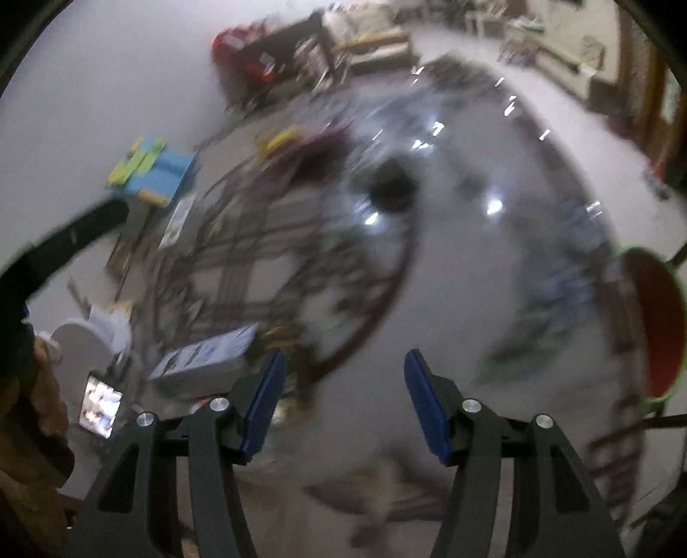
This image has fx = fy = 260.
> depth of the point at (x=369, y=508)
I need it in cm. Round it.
approx. 16cm
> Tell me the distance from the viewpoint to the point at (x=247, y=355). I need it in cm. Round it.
approx. 20cm
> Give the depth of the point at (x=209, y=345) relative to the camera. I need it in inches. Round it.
approx. 9in
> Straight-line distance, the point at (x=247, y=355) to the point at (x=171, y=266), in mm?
approx. 312mm
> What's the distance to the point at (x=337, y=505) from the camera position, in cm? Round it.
approx. 17cm
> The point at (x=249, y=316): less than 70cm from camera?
yep
